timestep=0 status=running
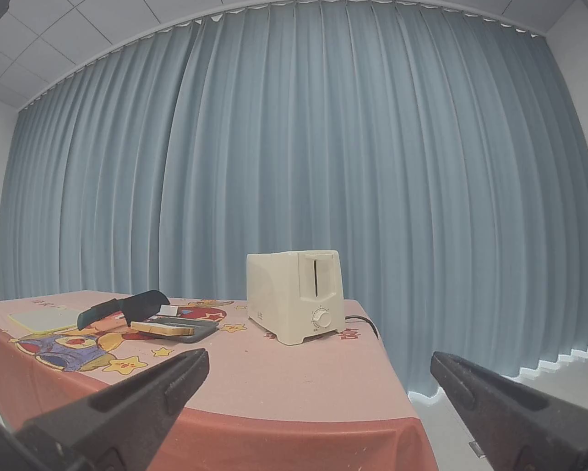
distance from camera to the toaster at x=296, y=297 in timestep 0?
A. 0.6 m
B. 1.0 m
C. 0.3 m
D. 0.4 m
D
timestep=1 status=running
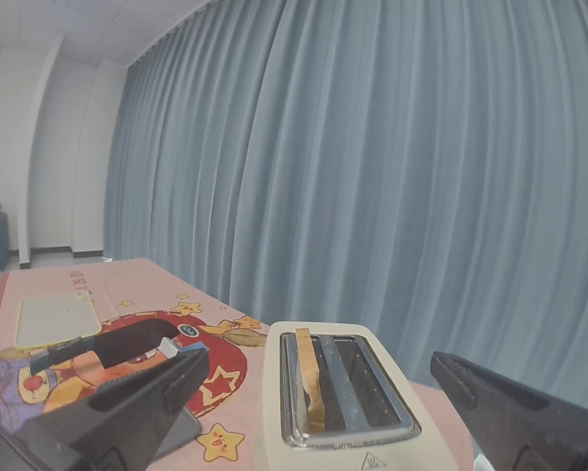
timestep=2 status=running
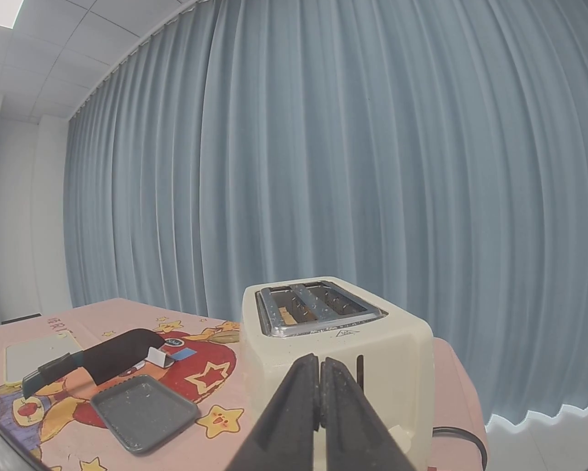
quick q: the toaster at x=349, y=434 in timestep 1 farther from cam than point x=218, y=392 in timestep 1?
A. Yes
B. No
B
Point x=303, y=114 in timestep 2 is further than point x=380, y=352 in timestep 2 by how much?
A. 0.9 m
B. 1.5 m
A
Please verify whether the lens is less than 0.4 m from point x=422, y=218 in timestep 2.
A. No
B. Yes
A
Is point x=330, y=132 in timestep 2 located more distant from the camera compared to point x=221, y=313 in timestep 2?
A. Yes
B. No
B
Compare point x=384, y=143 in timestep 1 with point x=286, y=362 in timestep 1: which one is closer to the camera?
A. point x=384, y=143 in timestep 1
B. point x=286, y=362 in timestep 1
B
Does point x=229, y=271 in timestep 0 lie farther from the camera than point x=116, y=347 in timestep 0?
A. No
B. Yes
B
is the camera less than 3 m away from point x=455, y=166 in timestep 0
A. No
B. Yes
B
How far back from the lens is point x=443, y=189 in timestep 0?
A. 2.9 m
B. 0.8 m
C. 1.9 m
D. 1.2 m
D
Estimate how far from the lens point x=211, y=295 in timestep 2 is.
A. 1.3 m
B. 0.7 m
A
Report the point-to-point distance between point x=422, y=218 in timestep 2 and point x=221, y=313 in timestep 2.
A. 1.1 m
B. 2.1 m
A
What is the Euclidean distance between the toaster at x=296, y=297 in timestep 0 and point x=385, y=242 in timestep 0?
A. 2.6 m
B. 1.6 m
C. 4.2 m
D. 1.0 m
D
